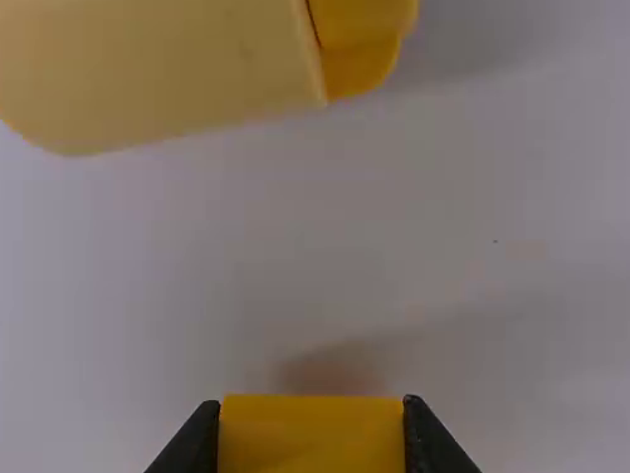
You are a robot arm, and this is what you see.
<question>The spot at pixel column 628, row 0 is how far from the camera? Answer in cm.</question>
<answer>It's roughly 6.9 cm from the lens.</answer>
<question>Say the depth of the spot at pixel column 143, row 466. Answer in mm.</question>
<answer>Maybe 116 mm.</answer>
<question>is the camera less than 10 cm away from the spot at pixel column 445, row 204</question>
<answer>Yes.</answer>
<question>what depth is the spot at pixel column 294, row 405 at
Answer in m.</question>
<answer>Roughly 0.090 m.</answer>
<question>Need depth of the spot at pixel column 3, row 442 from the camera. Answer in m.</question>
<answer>0.115 m or so.</answer>
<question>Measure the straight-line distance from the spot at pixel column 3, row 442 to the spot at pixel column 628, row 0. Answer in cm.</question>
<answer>Around 15.2 cm, point to point.</answer>
